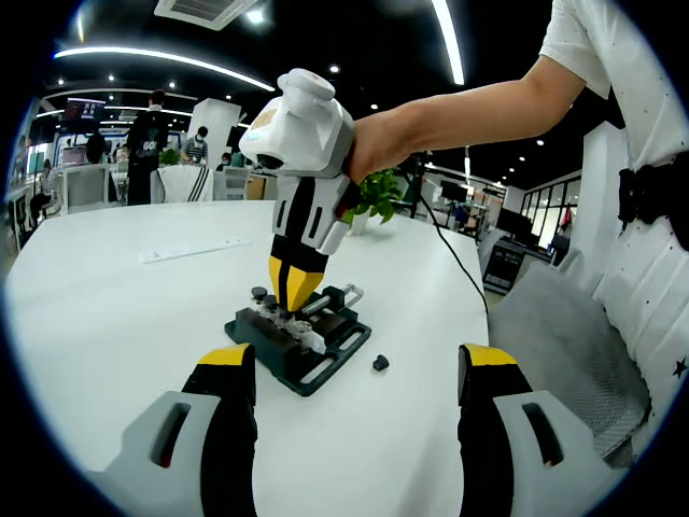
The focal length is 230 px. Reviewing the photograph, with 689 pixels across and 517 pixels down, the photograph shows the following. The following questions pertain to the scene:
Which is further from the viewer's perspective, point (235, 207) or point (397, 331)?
point (235, 207)

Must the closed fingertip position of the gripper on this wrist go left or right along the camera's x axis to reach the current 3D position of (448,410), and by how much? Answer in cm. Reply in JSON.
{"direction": "right", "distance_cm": 10.1}

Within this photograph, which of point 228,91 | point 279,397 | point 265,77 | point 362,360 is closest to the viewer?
point 279,397

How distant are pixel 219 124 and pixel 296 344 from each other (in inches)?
212.13

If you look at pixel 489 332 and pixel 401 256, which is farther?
pixel 401 256

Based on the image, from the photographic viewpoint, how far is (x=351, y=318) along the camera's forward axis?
0.996 ft

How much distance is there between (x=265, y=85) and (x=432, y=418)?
15.719 feet

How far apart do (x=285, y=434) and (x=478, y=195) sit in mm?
6709

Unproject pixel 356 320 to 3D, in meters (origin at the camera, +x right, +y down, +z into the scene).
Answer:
(0.003, 0.099, 0.320)

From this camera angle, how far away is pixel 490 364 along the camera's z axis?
0.263 ft

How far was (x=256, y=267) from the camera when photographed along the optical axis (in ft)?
1.433

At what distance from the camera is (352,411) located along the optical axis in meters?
0.185

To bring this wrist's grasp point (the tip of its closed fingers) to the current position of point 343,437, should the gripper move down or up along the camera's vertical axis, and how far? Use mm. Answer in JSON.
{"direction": "down", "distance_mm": 107}

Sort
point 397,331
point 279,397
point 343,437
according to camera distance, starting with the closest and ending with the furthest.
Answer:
point 343,437 → point 279,397 → point 397,331

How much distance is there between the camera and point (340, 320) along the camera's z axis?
287 millimetres

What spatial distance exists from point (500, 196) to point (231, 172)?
6349 mm

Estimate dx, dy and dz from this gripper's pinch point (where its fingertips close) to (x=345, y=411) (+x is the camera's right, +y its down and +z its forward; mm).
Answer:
(-13, 97, 67)

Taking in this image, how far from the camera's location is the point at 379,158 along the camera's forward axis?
20.2 cm

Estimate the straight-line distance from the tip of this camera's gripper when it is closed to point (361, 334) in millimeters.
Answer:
201

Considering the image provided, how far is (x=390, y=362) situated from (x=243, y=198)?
118.95 inches

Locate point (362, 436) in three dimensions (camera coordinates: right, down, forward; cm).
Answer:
(0.7, 16.7, 15.7)

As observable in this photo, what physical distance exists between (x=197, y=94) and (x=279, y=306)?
5.972 metres

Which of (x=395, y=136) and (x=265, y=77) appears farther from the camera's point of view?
(x=265, y=77)

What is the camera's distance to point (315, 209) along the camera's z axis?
0.646 feet

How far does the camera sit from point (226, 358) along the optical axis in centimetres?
8.6

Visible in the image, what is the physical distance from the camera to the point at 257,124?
15.1 centimetres

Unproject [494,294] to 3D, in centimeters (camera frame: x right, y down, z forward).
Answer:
(183.9, 56.3, 257.3)
